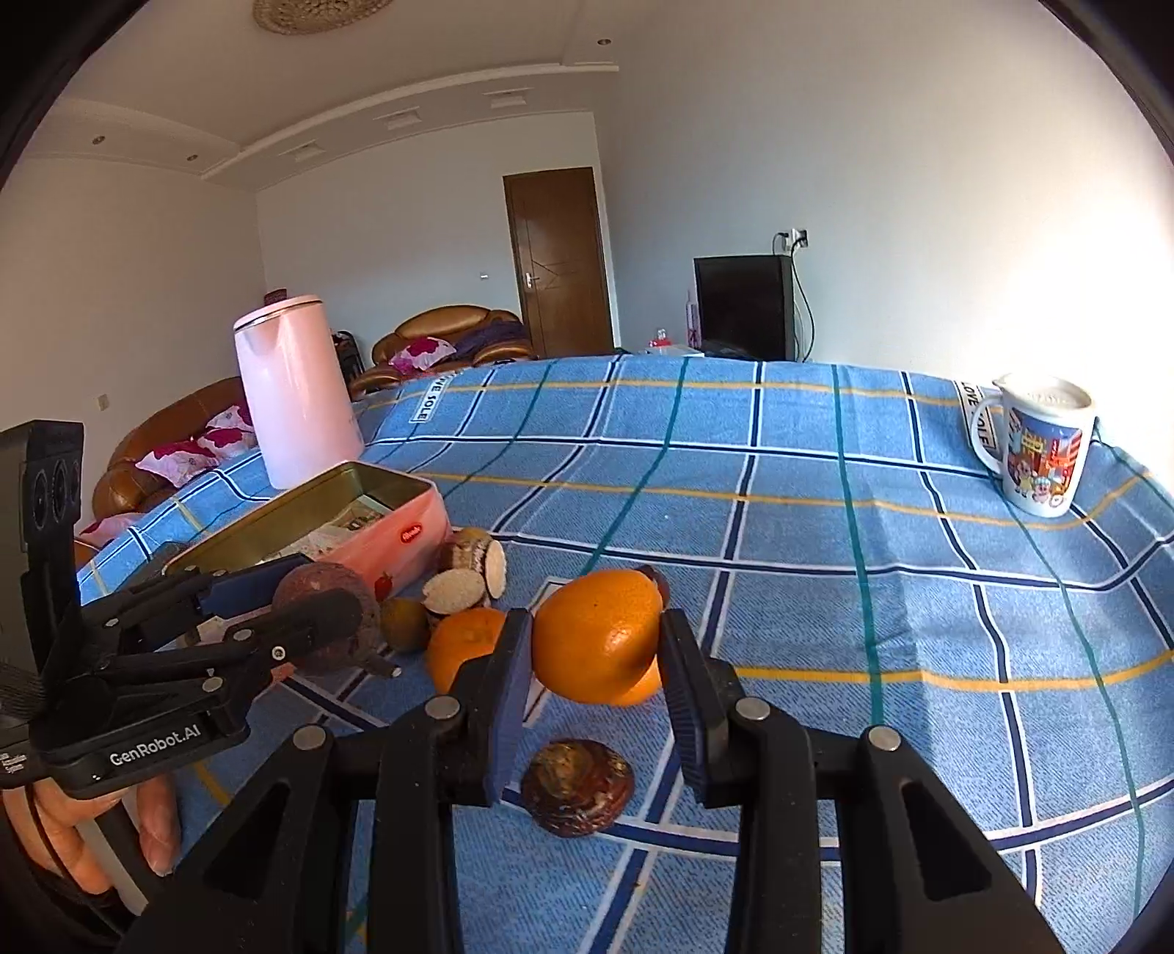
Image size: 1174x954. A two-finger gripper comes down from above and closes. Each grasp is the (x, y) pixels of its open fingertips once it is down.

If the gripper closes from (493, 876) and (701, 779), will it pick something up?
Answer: No

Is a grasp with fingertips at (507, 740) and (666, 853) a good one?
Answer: Yes

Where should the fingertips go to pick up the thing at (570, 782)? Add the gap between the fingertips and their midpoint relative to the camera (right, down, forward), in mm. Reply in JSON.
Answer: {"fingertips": [[497, 818], [660, 765]], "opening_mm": 60, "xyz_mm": [-5, 100, 133]}

